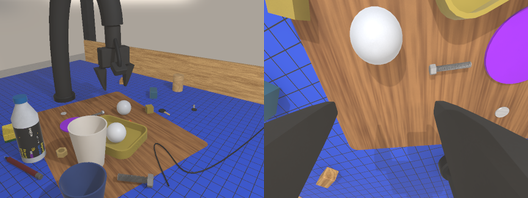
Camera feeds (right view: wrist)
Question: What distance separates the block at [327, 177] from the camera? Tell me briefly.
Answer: Approximately 273 millimeters.

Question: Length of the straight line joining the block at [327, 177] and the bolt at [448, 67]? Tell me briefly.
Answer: Around 329 millimeters, point to point.

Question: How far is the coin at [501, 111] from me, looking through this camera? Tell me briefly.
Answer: Somewhere near 200 millimeters.

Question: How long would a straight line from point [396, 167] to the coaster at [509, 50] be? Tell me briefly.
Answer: Looks like 295 millimeters.

